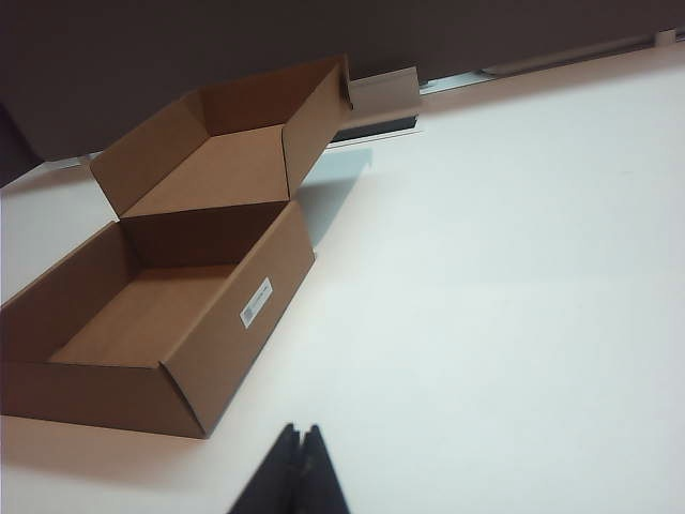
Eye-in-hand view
With respect to the gripper, is the box at (162, 322) located on the left or on the right?

left

In gripper-forward terms, how far away is the box at (162, 322) from the tips? Roughly is fine.

roughly 0.25 m

